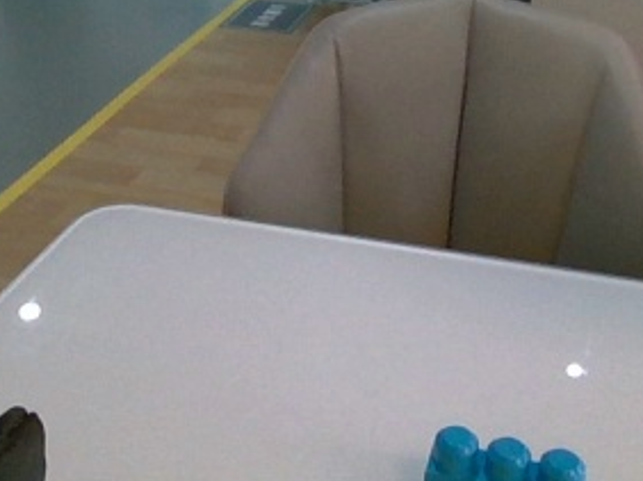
> Camera distance of the surface at 352,422?
25.9 in
> does the surface at 461,365 sit closer to the lens than the surface at 450,133 does
True or false?
true
> camera-to-surface at 365,62 minus camera-to-surface at 39,457?
32.0 in
> Is it more than 15 in from the camera to the surface at 117,390? True or false?
true
> Estimate the camera's range to the surface at 30,368.
28.0 in
> How far off is the surface at 461,365 from the surface at 365,62?
13.5 in
